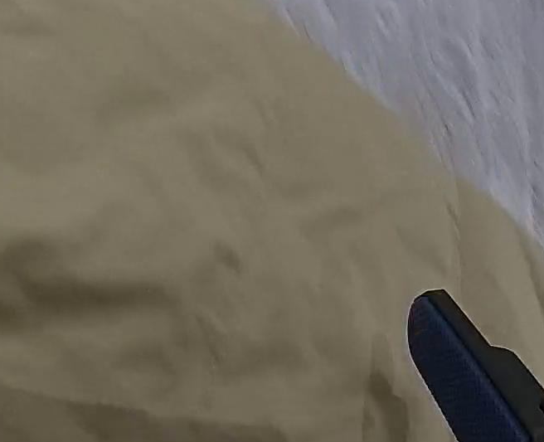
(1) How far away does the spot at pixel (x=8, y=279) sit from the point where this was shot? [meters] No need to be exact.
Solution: ~0.07 meters.
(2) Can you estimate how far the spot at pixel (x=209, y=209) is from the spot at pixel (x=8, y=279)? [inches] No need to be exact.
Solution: ~2 inches.
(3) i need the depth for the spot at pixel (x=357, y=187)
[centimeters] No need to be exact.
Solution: ~14 centimeters.
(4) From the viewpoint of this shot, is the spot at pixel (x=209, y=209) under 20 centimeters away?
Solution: Yes.
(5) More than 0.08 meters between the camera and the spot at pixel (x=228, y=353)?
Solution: Yes.
